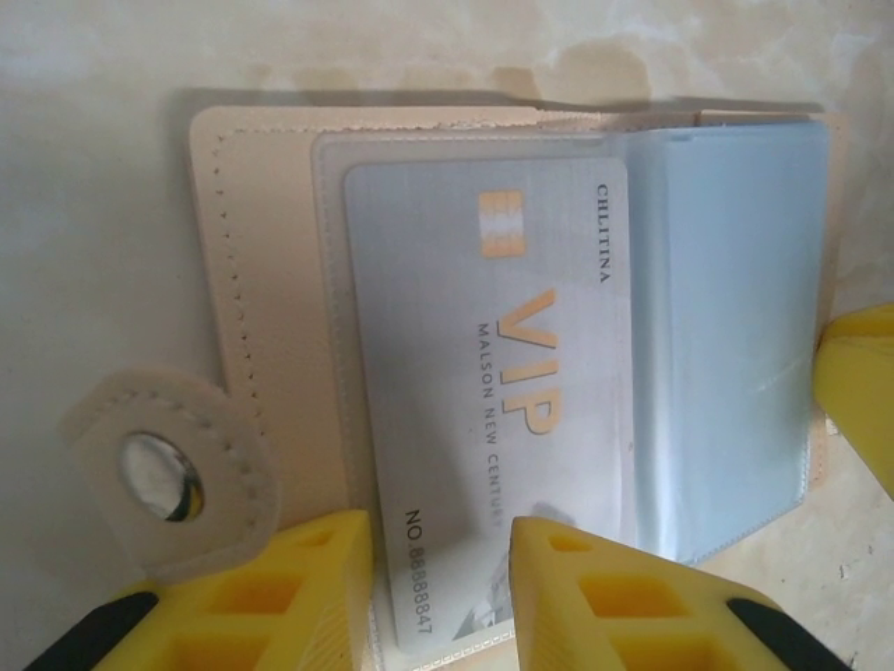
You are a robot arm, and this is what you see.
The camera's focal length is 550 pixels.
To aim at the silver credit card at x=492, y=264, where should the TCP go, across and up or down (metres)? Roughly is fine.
right: 0.01, up: 0.04
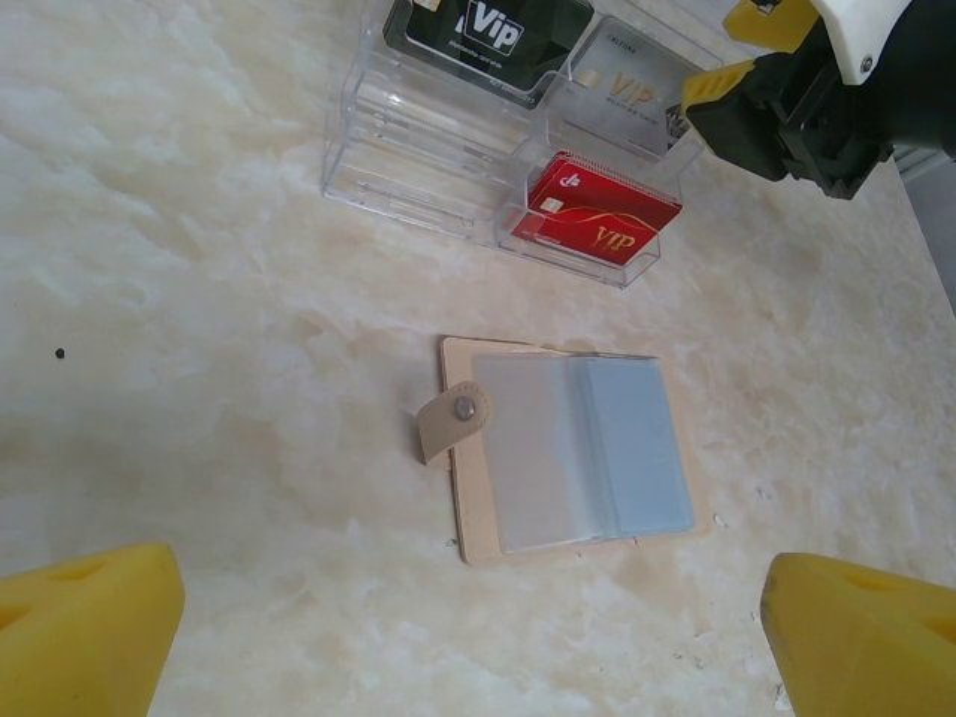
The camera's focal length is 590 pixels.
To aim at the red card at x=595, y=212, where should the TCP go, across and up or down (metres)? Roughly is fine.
right: 0.07, up: 0.00
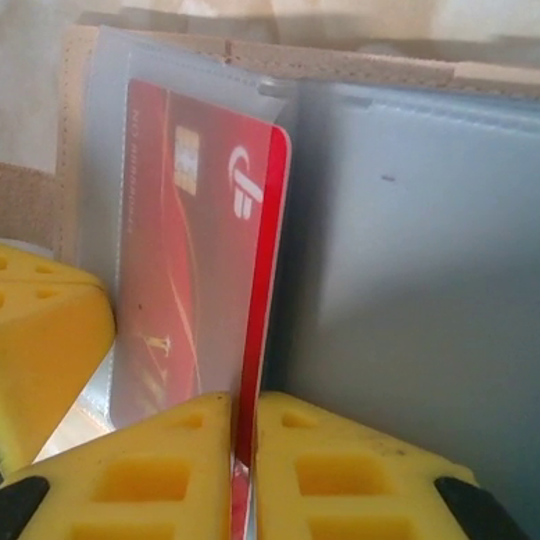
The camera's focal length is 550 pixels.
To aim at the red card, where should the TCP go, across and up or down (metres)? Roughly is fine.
left: 0.01, up: 0.04
